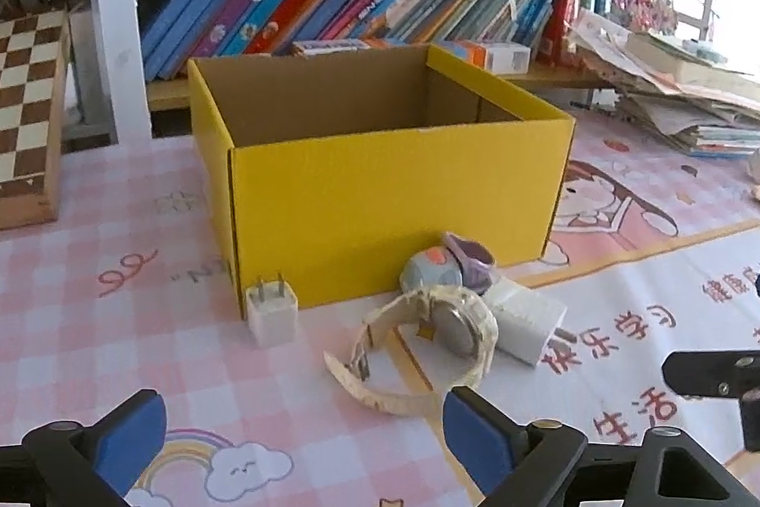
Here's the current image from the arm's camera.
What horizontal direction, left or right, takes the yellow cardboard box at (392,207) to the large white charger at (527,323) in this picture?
Right.

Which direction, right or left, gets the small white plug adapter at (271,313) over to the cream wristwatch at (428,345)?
Right.

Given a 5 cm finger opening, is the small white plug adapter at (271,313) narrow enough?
Yes.

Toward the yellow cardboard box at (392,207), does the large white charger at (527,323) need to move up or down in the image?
Up.

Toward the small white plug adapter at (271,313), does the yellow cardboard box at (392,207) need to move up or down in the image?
Down.

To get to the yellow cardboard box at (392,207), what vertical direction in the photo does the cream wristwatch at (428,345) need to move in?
Up.

